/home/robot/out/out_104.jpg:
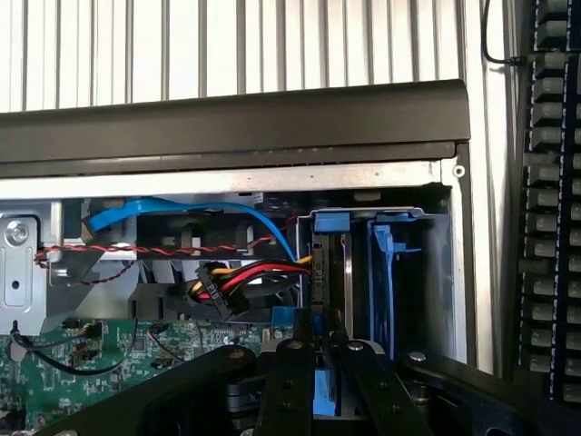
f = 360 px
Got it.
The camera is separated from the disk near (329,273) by 0.176 metres.
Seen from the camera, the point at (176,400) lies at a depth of 0.083 metres.
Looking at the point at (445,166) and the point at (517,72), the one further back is the point at (517,72).
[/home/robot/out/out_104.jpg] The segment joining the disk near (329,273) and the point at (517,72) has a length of 0.270 metres.
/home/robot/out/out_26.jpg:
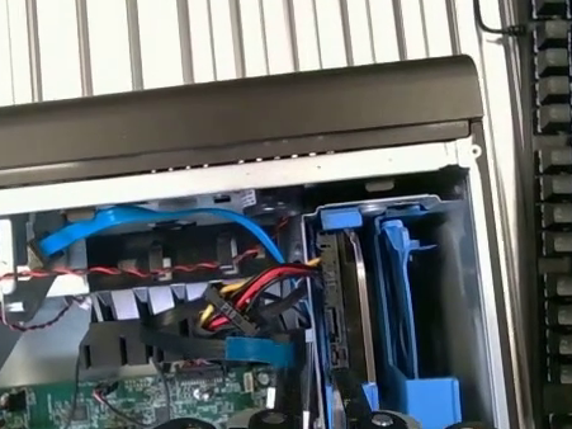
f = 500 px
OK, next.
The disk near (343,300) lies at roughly 0.213 metres from the camera.
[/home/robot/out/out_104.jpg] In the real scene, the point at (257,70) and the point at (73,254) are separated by 0.243 metres, point to point.
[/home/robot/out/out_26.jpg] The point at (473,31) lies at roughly 0.388 metres from the camera.
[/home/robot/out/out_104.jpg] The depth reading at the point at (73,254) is 0.193 metres.
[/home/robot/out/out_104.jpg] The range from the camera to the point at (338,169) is 0.155 metres.
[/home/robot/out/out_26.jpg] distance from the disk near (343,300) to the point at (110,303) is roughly 0.134 metres
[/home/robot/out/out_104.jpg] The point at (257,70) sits 0.348 metres from the camera.
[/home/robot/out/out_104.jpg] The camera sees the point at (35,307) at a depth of 0.253 metres.
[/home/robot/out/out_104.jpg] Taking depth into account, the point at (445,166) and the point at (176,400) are 0.130 metres apart.
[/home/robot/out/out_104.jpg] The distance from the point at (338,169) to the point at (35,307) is 0.241 metres.
